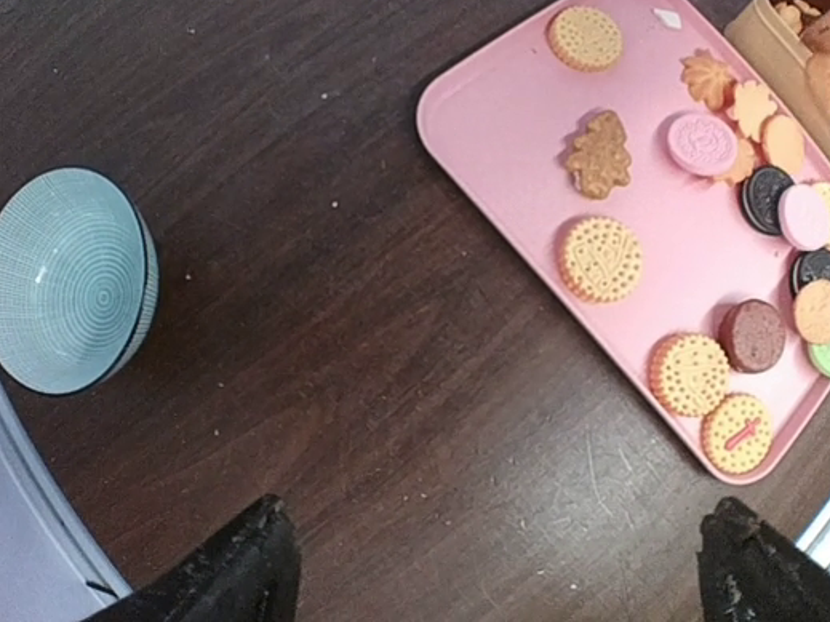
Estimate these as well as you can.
In the picture, would the black cookie at (762, 191) be moved right or left to get to the bowl at (69, 277)? -> left
Relative to the pink tray at (499, 119), is the bowl at (69, 277) on the left or the right in the image? -> left
In the photo, is the pink tray at (499, 119) right or left of the ruffled tan cookie at (709, 79)? -> left
Looking from the bowl at (69, 277) in the image, is the pink tray at (499, 119) up or down? -> up
Is the ruffled tan cookie at (709, 79) a place that the bowl at (69, 277) reaches by moving closer to the camera or farther from the camera? -> farther
With the ruffled tan cookie at (709, 79) as the fixed target, is the black cookie at (762, 191) moved down or up in the image? -> up
